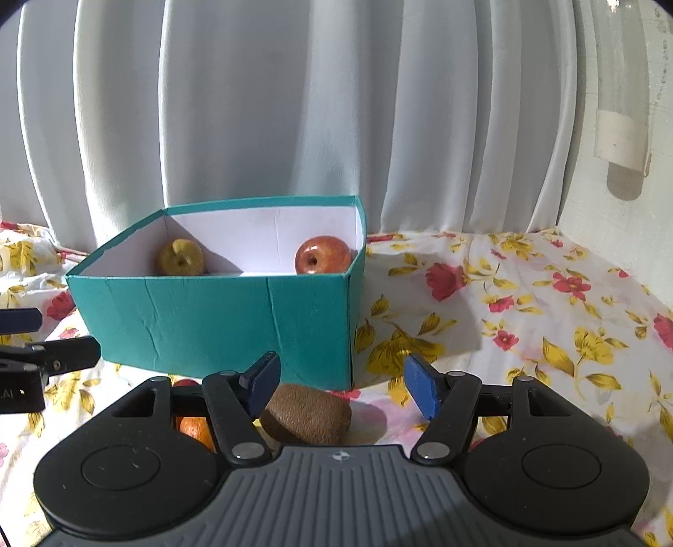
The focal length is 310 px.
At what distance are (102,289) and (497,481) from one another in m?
0.292

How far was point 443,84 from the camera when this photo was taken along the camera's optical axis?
37.6 centimetres

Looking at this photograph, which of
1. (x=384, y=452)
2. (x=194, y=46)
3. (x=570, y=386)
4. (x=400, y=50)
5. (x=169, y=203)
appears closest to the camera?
(x=384, y=452)

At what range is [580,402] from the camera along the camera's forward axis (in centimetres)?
20.5

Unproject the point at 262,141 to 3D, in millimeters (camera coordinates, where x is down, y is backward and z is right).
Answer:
(-206, -410, -113)

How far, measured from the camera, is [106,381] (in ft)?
0.808

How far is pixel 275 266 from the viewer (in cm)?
42.2

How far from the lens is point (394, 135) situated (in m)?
0.425

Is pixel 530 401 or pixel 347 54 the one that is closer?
pixel 530 401

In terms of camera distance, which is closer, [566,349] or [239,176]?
[566,349]

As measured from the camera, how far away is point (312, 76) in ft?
1.211

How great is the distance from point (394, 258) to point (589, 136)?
45.1 cm

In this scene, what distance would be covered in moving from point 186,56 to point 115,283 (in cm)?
32.0

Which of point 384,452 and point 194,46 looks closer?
point 384,452

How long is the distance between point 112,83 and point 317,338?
0.465m

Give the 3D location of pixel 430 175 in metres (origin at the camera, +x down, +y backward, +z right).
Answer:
(-0.172, -0.463, 0.142)

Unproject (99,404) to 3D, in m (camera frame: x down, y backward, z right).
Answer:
(0.116, -0.218, -0.231)

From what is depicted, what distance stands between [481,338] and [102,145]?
0.569 m

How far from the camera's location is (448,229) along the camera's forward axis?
524 mm

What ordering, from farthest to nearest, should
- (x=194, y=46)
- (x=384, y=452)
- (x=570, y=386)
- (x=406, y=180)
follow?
(x=406, y=180) → (x=194, y=46) → (x=570, y=386) → (x=384, y=452)

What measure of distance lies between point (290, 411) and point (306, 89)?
40.4 centimetres

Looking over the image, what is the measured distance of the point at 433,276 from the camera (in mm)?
400

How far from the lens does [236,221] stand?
39.5 cm
